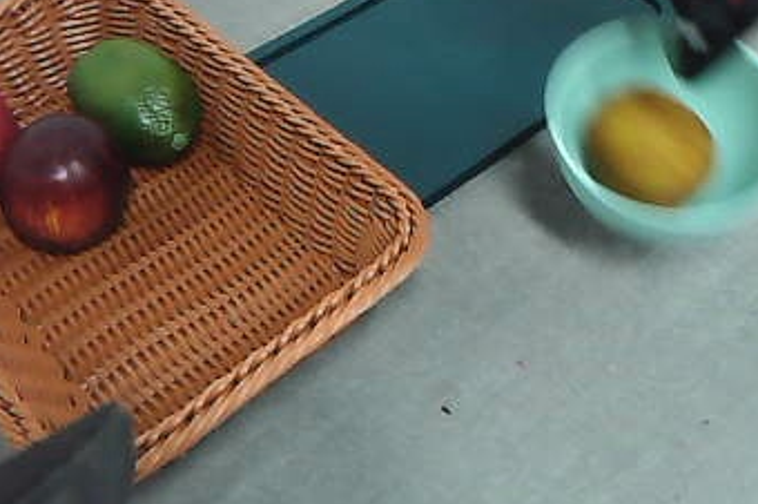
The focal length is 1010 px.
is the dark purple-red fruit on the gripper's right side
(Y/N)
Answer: N
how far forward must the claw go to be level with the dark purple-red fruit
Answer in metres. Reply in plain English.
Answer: The gripper's remaining advance to be level with the dark purple-red fruit is 0.348 m.
